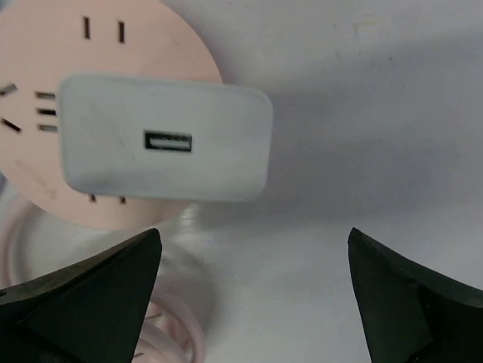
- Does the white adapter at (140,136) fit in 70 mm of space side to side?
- yes
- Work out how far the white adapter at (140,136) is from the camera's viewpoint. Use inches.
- 3.7 in
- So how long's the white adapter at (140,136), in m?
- 0.061 m
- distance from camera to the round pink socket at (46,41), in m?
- 0.124 m
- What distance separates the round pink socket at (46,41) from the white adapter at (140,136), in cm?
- 7.0 cm
